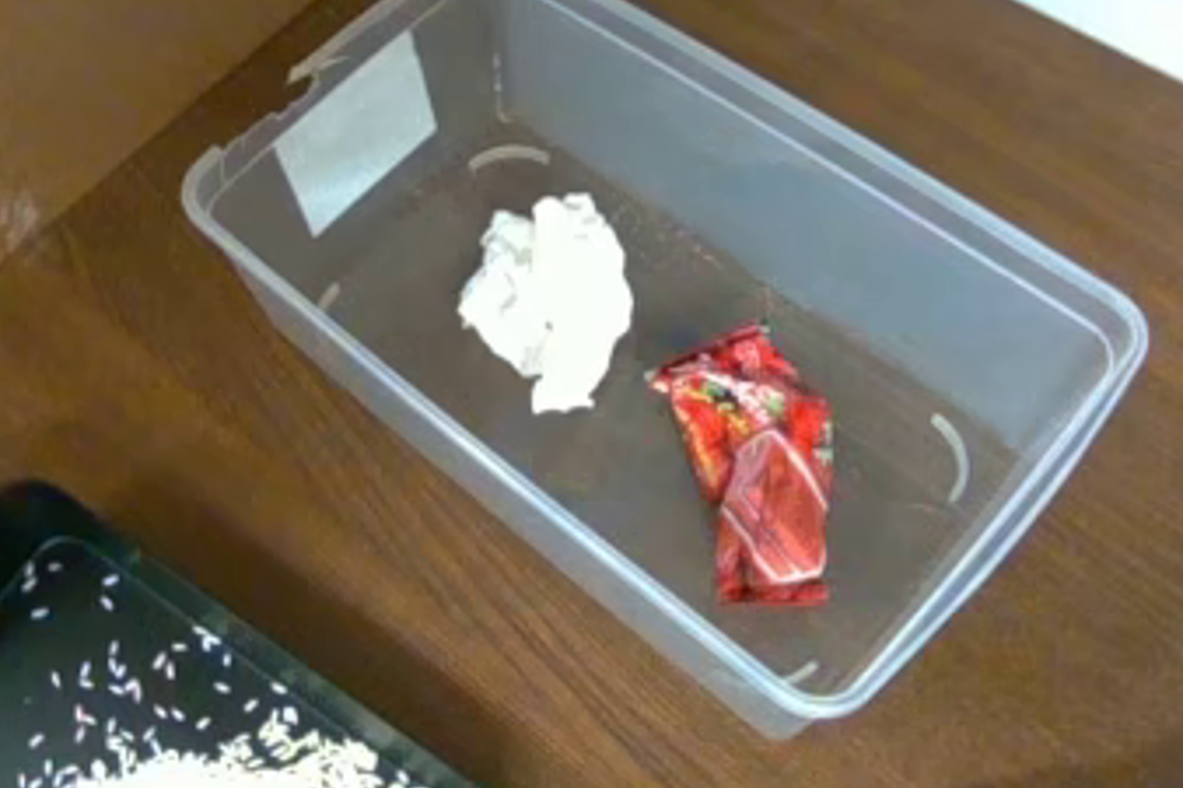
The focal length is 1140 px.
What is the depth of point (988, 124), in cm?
53.5
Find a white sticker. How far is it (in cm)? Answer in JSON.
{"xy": [372, 124], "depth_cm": 50.8}
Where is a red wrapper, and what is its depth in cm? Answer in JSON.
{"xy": [750, 418], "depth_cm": 44.1}
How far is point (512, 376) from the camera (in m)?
0.498
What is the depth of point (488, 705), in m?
0.439
